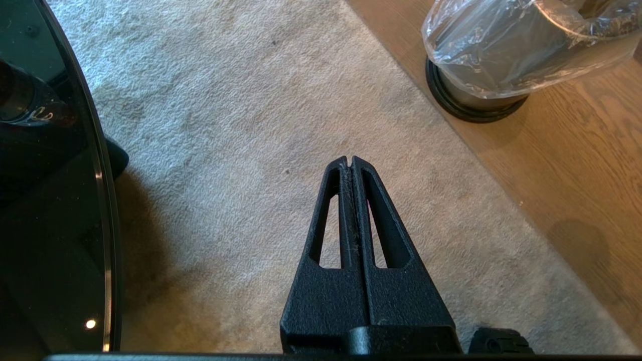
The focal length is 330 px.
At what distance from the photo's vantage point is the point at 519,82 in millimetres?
460

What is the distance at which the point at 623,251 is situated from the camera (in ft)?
2.207

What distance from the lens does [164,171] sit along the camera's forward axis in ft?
2.213

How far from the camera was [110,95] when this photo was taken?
69.2 cm

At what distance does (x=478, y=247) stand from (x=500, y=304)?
0.119m

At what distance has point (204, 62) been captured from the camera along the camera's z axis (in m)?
0.703

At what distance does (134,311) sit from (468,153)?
2.450 ft

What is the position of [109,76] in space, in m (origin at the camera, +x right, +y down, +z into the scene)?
(-0.446, -0.235, 0.696)

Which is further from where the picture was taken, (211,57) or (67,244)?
(211,57)

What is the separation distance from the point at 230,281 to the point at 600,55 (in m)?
0.685

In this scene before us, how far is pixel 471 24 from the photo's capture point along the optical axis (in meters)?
0.453

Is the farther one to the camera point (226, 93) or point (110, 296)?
point (226, 93)

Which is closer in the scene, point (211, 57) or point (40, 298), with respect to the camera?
point (40, 298)

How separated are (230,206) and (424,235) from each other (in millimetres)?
398

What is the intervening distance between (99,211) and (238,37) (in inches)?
23.38

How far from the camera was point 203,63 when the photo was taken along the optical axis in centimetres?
70.3

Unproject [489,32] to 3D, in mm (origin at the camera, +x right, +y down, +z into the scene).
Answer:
(231, -209, 441)

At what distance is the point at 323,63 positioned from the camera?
0.707 metres

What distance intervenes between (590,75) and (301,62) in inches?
19.64

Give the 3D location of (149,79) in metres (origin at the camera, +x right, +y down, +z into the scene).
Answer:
(-0.362, -0.228, 0.697)

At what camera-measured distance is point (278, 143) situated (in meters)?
0.685
